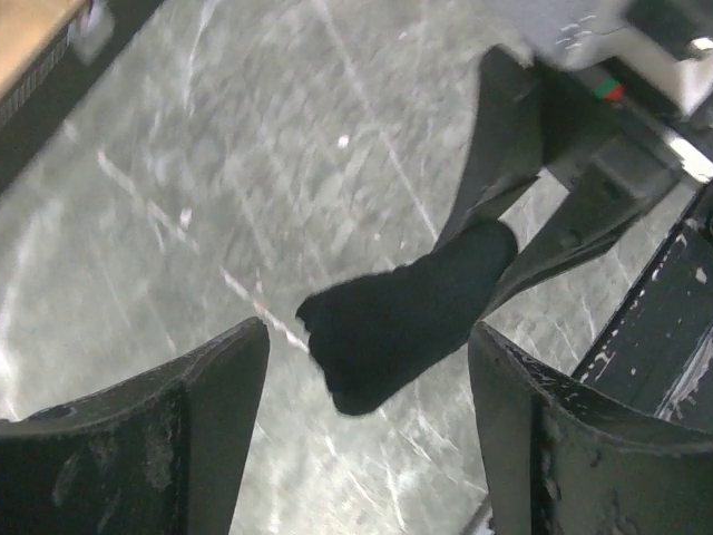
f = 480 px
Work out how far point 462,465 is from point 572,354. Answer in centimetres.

10.8 centimetres.

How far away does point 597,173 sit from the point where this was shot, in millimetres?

146 millimetres.

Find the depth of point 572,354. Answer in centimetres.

32.5 centimetres.

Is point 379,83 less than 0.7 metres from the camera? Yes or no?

Yes.

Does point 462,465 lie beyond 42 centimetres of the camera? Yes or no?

No.

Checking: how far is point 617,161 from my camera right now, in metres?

0.141 metres.

